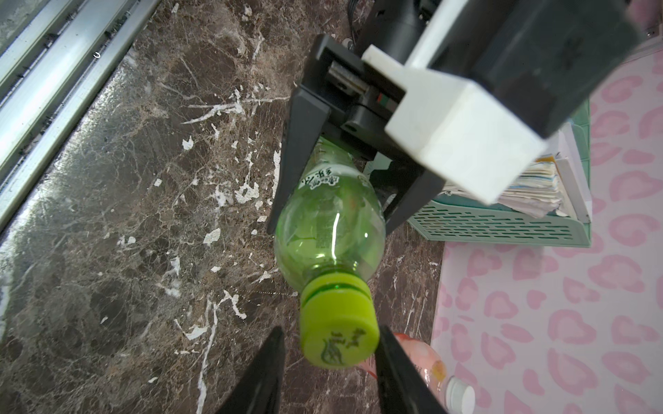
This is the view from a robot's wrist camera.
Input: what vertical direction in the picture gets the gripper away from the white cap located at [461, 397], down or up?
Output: up
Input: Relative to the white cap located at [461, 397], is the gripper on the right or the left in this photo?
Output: left
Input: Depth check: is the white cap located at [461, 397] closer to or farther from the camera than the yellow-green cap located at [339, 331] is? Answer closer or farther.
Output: farther
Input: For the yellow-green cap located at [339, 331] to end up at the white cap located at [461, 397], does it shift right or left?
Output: right
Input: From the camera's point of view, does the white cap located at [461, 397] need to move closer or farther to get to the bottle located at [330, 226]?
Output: closer
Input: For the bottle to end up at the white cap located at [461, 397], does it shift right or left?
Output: right
